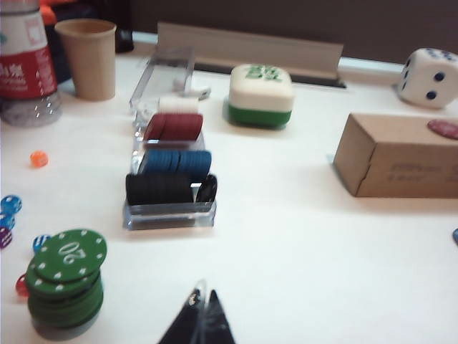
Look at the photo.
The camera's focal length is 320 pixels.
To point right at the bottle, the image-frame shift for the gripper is up.
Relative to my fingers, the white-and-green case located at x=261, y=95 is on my right.
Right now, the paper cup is 41.2 centimetres from the gripper tips.
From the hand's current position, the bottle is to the left.
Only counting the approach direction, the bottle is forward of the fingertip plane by 29.0 centimetres.
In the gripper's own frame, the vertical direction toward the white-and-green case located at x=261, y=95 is down.
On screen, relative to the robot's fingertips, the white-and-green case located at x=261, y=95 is higher.
